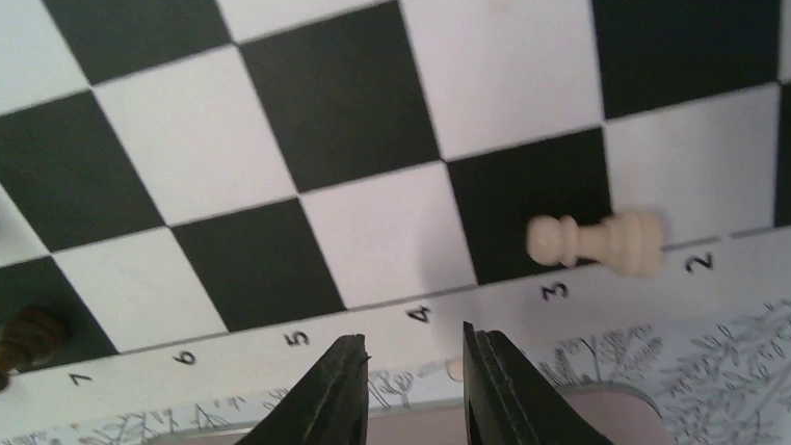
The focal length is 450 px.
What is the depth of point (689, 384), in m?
0.133
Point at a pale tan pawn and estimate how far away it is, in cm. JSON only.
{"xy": [620, 242], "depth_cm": 10.5}
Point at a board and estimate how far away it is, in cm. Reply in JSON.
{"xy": [286, 125], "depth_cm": 10.4}
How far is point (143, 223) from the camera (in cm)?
11.6
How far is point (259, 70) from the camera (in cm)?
9.9
